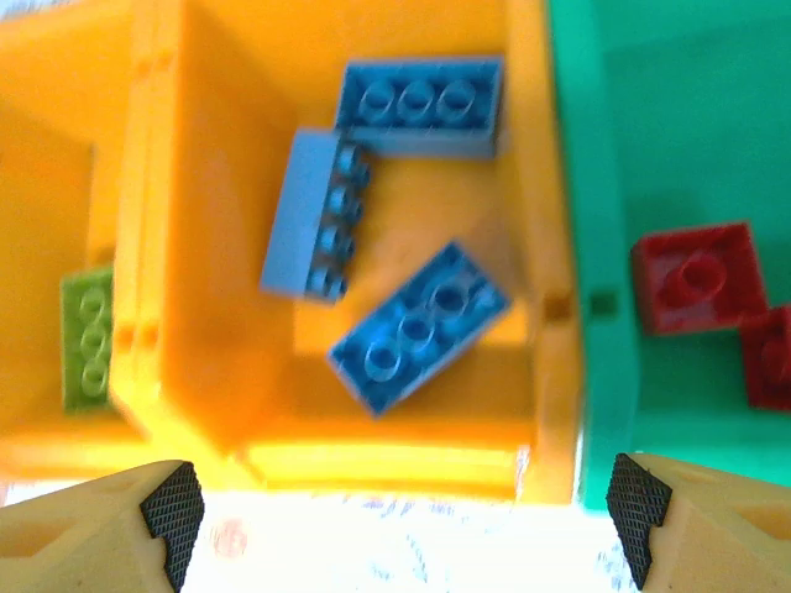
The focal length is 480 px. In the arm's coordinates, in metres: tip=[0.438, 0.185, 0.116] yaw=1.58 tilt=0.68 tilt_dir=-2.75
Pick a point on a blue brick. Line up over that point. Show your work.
Blue brick: at (429, 321)
Where the gripper would land: (455, 447)
Gap right in the picture ≈ -0.012 m
Gap up in the picture ≈ 0.041 m
Picture right, in the arm's axes = (cos(yaw), sin(yaw)) = (cos(1.58), sin(1.58)) = (-0.009, 1.000)
Picture up, in the arm's axes = (-sin(yaw), cos(yaw)) = (-1.000, -0.009)
Move = gap right × picture right + gap up × picture up = -0.012 × (-0.009, 1.000) + 0.041 × (-1.000, -0.009) = (-0.041, -0.012) m
Goal = tip + move = (0.438, 0.185) + (-0.041, -0.012) = (0.397, 0.173) m
Length of the move = √((-0.041)² + (-0.012)²) = 0.043 m
Lined up already (within 0.02 m)? 0.043 ≥ 0.02, so no
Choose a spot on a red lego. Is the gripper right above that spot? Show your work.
Red lego: at (698, 283)
Where the gripper would land: (455, 447)
Gap right in the picture ≈ 0.076 m
Gap up in the picture ≈ 0.048 m
Picture right, in the arm's axes = (cos(yaw), sin(yaw)) = (cos(1.58), sin(1.58)) = (-0.009, 1.000)
Picture up, in the arm's axes = (-sin(yaw), cos(yaw)) = (-1.000, -0.009)
Move = gap right × picture right + gap up × picture up = 0.076 × (-0.009, 1.000) + 0.048 × (-1.000, -0.009) = (-0.049, 0.076) m
Goal = tip + move = (0.438, 0.185) + (-0.049, 0.076) = (0.389, 0.261) m
Length of the move = √((-0.049)² + 0.076²) = 0.090 m
Lined up (within 0.02 m)? 0.090 ≥ 0.02, so no
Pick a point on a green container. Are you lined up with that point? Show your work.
Green container: at (674, 87)
Where the gripper would land: (455, 447)
Gap right in the picture ≈ 0.082 m
Gap up in the picture ≈ 0.128 m
Picture right, in the arm's axes = (cos(yaw), sin(yaw)) = (cos(1.58), sin(1.58)) = (-0.009, 1.000)
Picture up, in the arm's axes = (-sin(yaw), cos(yaw)) = (-1.000, -0.009)
Move = gap right × picture right + gap up × picture up = 0.082 × (-0.009, 1.000) + 0.128 × (-1.000, -0.009) = (-0.129, 0.081) m
Goal = tip + move = (0.438, 0.185) + (-0.129, 0.081) = (0.309, 0.266) m
Length of the move = √((-0.129)² + 0.081²) = 0.152 m
Lined up (within 0.02 m)? 0.152 ≥ 0.02, so no
